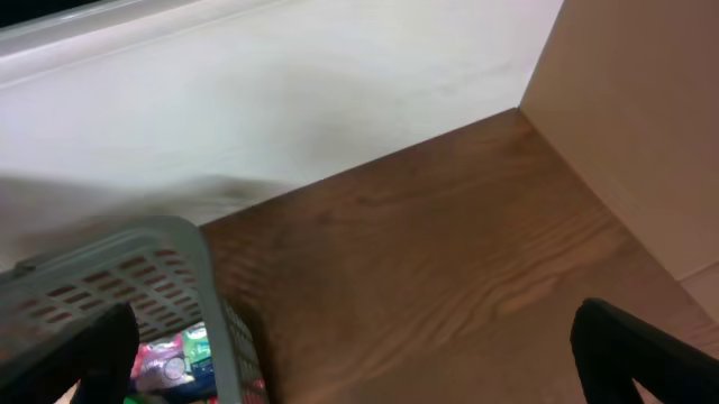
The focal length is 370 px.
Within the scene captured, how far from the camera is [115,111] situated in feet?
1.42

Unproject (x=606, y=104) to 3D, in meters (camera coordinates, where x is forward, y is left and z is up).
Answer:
(0.545, -0.377, 0.145)

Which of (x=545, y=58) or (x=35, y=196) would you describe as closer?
(x=35, y=196)

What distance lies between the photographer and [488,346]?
1.745 ft

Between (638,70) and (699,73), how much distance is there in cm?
7.3

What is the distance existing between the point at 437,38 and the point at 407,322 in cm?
42.7

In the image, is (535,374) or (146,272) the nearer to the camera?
(146,272)

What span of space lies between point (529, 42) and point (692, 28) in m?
0.23

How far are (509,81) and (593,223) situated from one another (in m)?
0.29

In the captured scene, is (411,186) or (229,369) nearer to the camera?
(229,369)

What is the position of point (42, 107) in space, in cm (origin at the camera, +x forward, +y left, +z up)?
(39.5, 34.4, 10.2)

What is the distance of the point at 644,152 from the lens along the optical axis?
51.6 centimetres

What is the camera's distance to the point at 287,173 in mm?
658

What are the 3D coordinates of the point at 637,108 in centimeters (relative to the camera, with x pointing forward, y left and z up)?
(49.9, -38.9, 12.8)

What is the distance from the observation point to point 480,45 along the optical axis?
570 millimetres

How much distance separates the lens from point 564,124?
2.114ft

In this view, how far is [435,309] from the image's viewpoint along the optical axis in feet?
1.86

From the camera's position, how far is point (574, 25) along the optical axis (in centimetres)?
54.2

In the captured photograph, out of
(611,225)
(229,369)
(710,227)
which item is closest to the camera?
(229,369)

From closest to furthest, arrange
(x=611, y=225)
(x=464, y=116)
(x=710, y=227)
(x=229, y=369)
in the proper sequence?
(x=229, y=369)
(x=710, y=227)
(x=611, y=225)
(x=464, y=116)

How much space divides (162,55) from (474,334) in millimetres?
551

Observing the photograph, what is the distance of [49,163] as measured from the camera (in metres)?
0.46

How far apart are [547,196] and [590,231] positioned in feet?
0.29
